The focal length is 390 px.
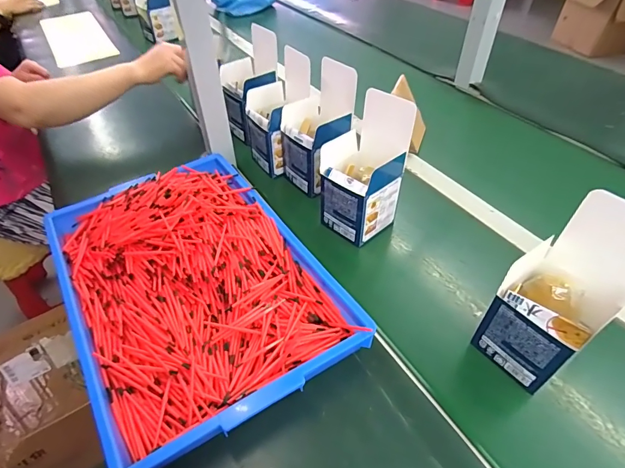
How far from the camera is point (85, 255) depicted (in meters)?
0.510

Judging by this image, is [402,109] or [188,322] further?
[402,109]

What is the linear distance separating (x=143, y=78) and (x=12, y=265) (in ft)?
2.288

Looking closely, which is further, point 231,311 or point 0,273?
point 0,273

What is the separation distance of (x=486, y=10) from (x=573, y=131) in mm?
288

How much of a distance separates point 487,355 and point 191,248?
1.233ft

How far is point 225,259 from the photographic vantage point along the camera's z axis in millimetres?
488

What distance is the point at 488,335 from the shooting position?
428 millimetres

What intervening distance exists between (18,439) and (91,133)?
67.5 cm

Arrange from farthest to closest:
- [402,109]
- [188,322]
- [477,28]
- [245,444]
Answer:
[477,28] → [402,109] → [188,322] → [245,444]

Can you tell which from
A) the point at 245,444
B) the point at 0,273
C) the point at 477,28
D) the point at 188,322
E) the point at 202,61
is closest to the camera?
the point at 245,444

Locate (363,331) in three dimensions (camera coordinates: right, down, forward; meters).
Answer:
(0.052, 0.104, 0.403)

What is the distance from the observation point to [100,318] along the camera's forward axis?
435 millimetres

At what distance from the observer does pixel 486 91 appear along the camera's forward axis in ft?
2.939

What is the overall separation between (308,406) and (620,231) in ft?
1.103

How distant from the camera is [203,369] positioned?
1.302ft

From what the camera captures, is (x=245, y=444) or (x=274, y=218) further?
(x=274, y=218)

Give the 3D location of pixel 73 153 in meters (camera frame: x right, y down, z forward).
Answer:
(-0.532, -0.176, 0.843)

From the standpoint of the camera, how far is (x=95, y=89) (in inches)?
30.16

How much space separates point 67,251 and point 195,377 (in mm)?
278

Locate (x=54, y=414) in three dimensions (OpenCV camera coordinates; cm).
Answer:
(-55.7, 38.9, 76.9)

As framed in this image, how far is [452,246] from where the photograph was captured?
1048mm

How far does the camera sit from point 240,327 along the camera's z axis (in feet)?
1.429
